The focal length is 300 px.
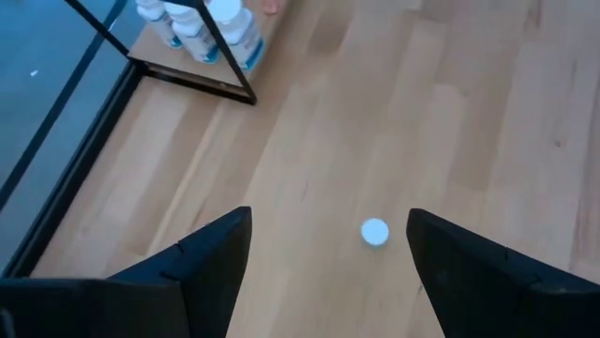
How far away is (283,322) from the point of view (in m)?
0.35

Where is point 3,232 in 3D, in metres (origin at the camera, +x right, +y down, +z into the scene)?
(-1.415, 0.284, 1.423)

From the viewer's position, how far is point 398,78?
1.377ft

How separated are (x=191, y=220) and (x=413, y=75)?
0.36 meters

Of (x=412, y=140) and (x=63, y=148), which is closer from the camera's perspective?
(x=412, y=140)

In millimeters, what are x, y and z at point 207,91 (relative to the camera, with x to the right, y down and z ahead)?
(-143, -121, 456)

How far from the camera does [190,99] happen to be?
0.46 meters

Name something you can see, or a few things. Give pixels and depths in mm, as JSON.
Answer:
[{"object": "white cap", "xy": [376, 231], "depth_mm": 305}]

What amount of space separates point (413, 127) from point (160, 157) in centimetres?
35.4

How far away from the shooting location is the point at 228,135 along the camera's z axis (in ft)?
1.42

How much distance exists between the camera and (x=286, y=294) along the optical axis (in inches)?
14.06

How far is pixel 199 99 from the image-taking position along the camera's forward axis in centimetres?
45.7

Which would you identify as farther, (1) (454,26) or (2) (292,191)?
(1) (454,26)

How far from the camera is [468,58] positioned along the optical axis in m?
0.41

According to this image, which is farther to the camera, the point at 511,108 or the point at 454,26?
the point at 454,26

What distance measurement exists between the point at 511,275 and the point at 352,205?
1.041 feet

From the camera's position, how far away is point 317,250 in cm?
36.7

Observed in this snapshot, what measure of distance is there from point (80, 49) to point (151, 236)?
1841 mm
